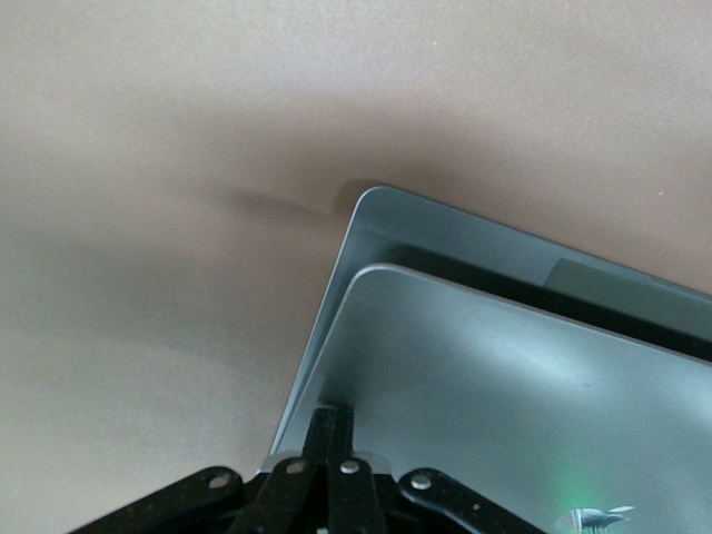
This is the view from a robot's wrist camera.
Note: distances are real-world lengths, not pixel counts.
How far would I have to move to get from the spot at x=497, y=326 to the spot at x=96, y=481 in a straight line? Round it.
A string stretched from the spot at x=497, y=326 to the spot at x=96, y=481 would measure 23 cm.
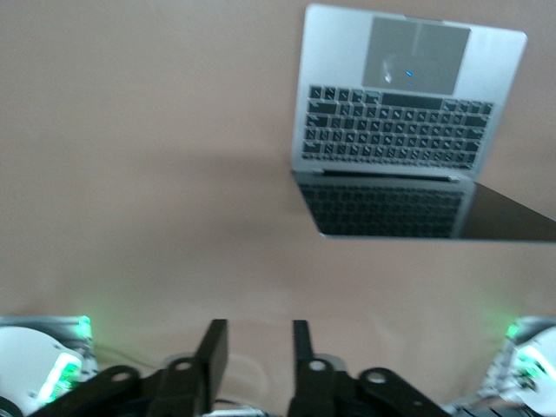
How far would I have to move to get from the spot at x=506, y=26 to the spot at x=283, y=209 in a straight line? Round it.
A string stretched from the spot at x=506, y=26 to the spot at x=283, y=209 would measure 39 cm.
